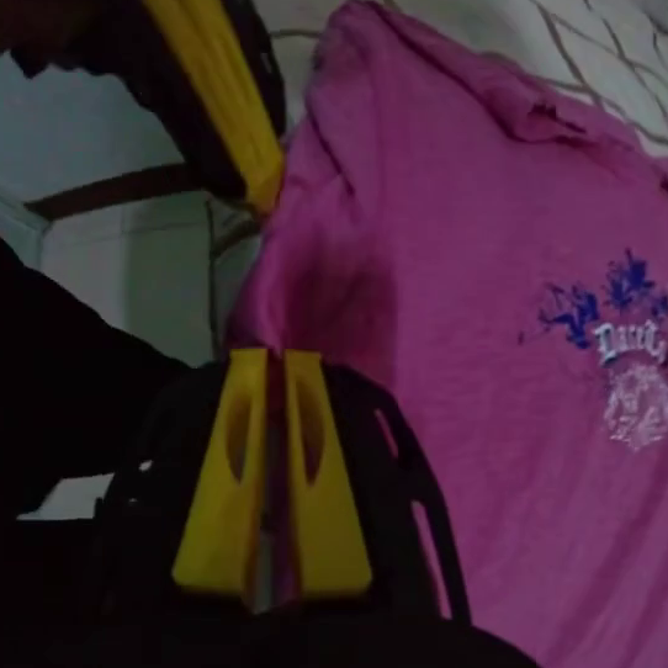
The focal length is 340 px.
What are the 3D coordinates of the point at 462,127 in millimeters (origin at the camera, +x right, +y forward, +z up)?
(114, 270, 180)

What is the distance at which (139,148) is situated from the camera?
945mm

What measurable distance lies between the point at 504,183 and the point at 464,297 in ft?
0.381

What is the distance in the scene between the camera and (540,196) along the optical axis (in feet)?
0.899

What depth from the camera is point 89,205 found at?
111.3 cm

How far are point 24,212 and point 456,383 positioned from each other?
156.9cm

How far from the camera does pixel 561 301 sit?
0.260 metres

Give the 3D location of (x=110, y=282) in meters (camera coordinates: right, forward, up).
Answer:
(-0.815, 1.118, 0.223)

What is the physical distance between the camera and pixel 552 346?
9.92 inches

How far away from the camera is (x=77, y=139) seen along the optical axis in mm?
814

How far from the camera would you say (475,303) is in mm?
247

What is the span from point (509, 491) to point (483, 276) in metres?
0.160

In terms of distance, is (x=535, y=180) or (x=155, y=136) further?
(x=155, y=136)

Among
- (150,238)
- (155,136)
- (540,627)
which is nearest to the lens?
(540,627)

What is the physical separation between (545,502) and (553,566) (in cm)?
6.7

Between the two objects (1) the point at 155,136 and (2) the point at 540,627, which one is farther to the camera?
(1) the point at 155,136

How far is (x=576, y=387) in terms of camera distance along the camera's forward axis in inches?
9.78

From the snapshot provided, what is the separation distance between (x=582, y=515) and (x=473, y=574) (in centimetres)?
11.4

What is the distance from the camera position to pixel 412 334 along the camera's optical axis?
237 mm

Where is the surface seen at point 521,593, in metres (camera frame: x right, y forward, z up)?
(0.172, 0.219, -0.207)

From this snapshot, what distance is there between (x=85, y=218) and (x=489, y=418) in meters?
1.522

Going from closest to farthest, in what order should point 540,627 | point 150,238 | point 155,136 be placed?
point 540,627 → point 155,136 → point 150,238

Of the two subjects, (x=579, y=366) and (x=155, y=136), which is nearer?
(x=579, y=366)
